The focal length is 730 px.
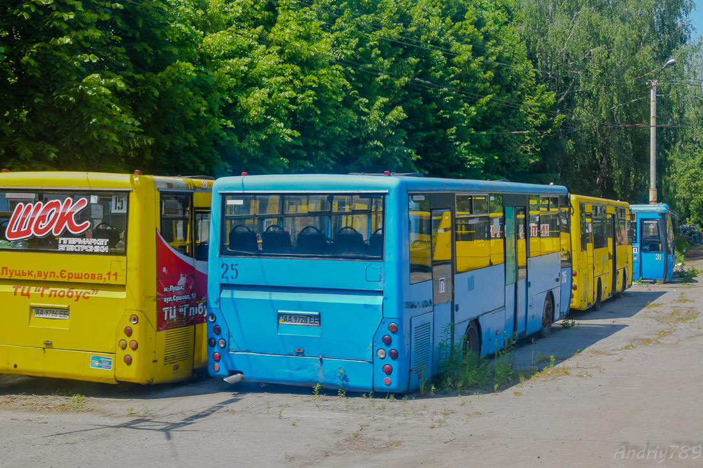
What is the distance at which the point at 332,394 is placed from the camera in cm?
937

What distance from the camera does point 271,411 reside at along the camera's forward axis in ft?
27.7

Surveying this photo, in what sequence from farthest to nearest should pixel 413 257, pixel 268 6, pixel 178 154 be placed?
pixel 268 6 → pixel 178 154 → pixel 413 257

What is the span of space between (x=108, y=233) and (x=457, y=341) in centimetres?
492

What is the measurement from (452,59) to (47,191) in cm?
2735

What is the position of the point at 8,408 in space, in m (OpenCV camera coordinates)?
(-4.11, 2.10, 8.72)

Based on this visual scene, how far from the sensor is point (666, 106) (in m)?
41.9

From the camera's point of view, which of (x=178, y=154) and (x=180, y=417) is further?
(x=178, y=154)

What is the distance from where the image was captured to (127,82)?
15.5 m

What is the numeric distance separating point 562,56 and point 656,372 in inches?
1372

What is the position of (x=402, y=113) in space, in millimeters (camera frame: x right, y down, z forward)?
(1919, -4506, 27156)

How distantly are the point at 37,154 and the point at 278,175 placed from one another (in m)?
6.45

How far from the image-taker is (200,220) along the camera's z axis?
33.3ft

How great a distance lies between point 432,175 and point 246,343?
25862 millimetres

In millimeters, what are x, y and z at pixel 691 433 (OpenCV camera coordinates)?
(3331, 1958, 7125)

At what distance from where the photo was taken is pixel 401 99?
100 ft

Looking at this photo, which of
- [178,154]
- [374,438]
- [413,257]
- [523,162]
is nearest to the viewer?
[374,438]

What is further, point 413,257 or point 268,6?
point 268,6

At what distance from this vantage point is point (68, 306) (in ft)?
30.3

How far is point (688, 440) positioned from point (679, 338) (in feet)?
28.7

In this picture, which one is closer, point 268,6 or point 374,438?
point 374,438

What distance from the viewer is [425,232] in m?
9.37

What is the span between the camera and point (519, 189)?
13523 mm
